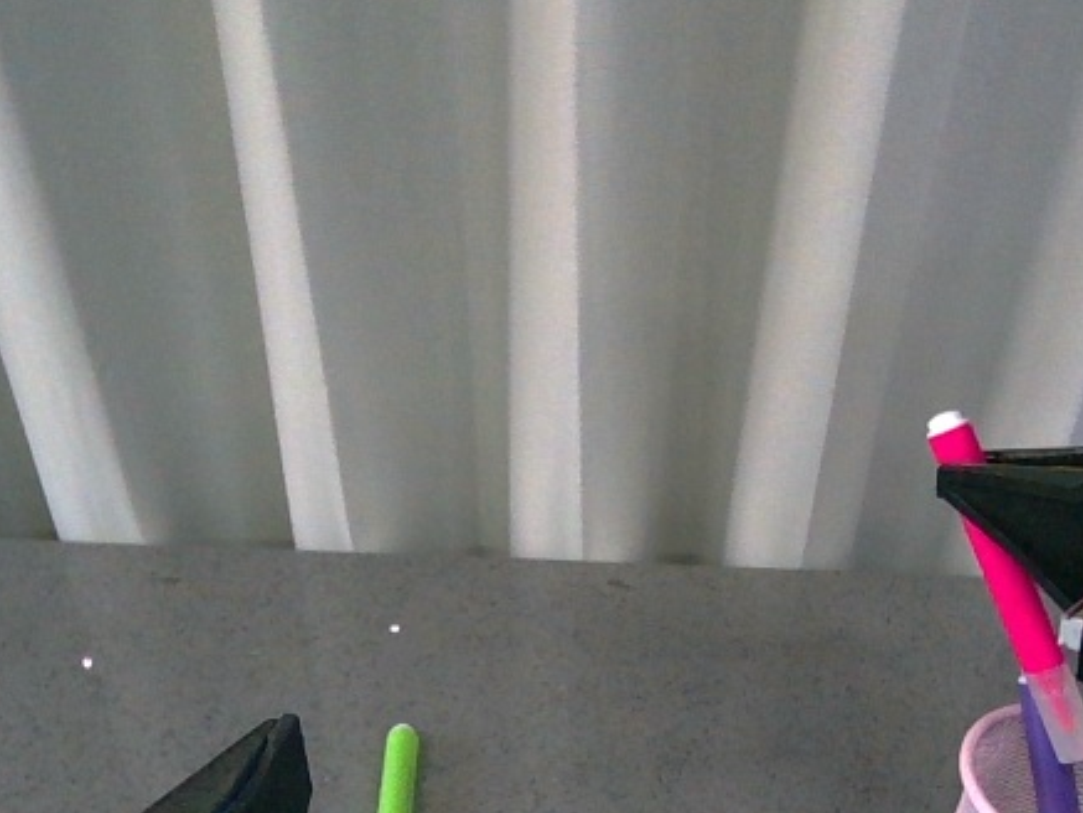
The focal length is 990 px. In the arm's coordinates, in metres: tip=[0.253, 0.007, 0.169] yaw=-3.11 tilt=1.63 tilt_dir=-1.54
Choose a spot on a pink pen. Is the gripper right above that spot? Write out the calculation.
Pink pen: pixel (950, 437)
Spot straight below the gripper: below the image
Gap right in the image ~ 0.099 m
Gap up in the image ~ 0.207 m
Image right, in the arm's axes = (cos(yaw), sin(yaw)) = (cos(-3.11), sin(-3.11)) = (-1.000, -0.032)
Image up, in the arm's axes = (-sin(yaw), cos(yaw)) = (0.032, -1.000)
Move = gap right * image right + gap up * image up = 0.099 * (-1.000, -0.032) + 0.207 * (0.032, -1.000) = (-0.092, -0.210) m
New position = tip + move = (0.253, 0.007) + (-0.092, -0.210) = (0.161, -0.203) m
Length of the move = sqrt((-0.092)**2 + (-0.210)**2) = 0.229 m
Lined up (within 0.02 m)? 0.229 >= 0.02, so no
